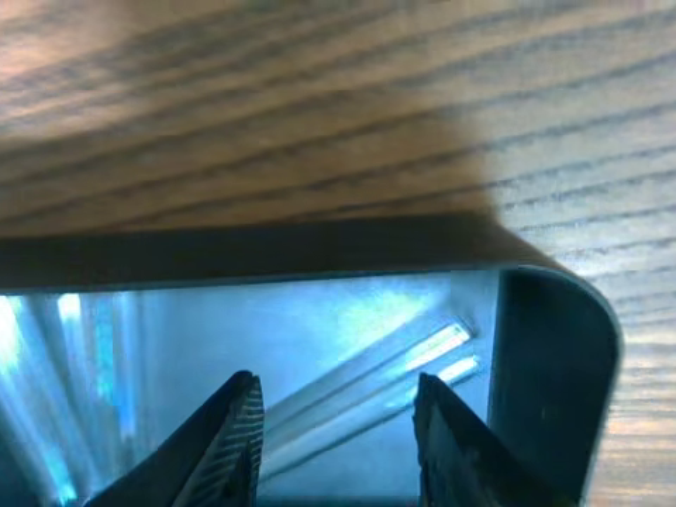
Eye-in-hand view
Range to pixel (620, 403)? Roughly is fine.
approx. 14 cm

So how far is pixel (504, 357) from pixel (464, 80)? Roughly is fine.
approx. 8 cm

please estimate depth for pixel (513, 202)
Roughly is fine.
approx. 12 cm

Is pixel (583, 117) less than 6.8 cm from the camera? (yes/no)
no

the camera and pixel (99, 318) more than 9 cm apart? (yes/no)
yes

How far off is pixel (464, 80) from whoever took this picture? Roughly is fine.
approx. 10 cm

